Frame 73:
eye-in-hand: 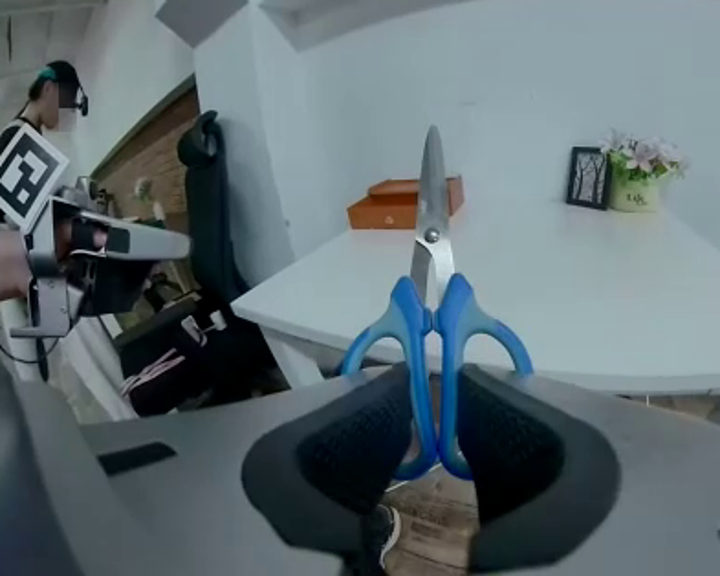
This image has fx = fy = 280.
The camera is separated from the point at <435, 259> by 4.9 in.
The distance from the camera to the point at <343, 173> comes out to 40.0 in.
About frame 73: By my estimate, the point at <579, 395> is 2.6 in from the camera.
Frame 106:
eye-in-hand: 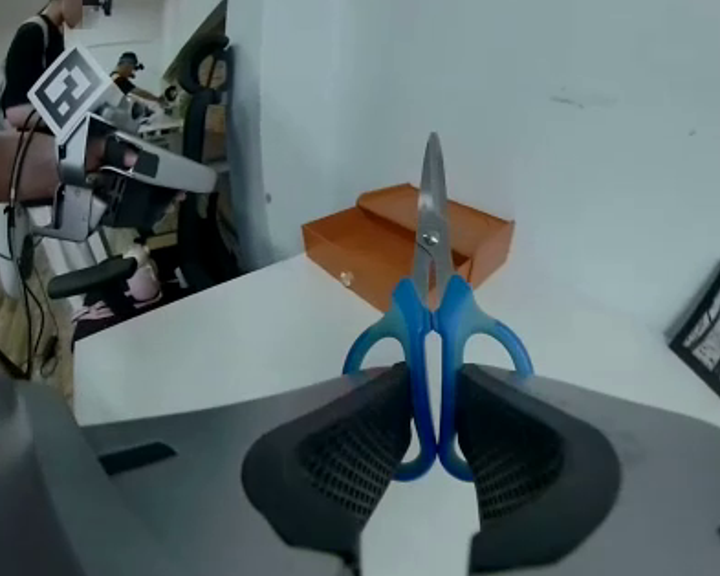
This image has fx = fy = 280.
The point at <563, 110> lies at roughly 11.2 in from the camera.
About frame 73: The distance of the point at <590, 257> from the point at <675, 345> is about 9.4 in.
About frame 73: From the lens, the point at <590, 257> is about 15.1 in away.
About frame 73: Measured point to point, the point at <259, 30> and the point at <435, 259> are 43.9 in apart.
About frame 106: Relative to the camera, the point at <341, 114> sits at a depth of 26.7 in.
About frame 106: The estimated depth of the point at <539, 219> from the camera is 15.5 in.
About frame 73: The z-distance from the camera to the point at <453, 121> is 27.6 in.
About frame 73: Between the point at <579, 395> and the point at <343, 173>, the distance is 42.1 in.
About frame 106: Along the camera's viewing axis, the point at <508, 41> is 11.5 in out.
